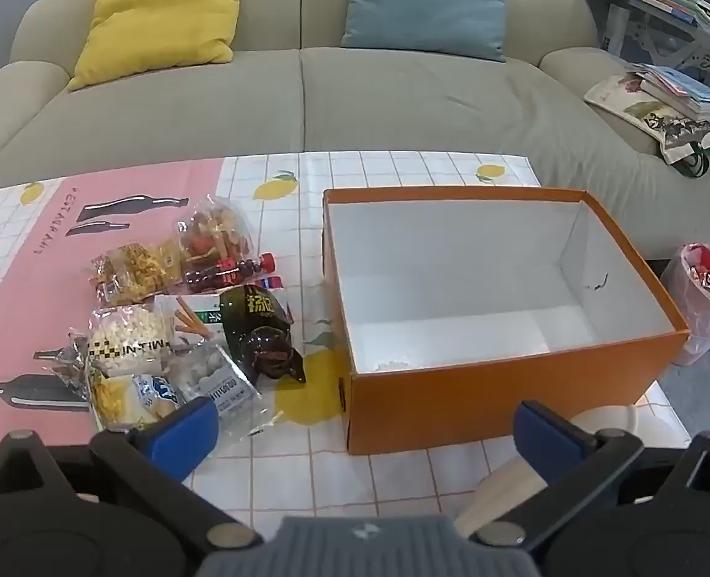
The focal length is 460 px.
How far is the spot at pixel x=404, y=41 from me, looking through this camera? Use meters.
1.119 meters.
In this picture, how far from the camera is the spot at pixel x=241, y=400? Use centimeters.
About 37.8 centimeters from the camera.
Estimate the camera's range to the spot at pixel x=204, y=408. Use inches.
The depth is 4.8 inches.
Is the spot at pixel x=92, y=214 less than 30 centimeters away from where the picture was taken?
Nope
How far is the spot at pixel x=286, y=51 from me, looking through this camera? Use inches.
Maybe 44.3 inches.
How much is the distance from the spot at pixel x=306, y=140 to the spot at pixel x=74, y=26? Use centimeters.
They're about 100.5 centimeters apart.
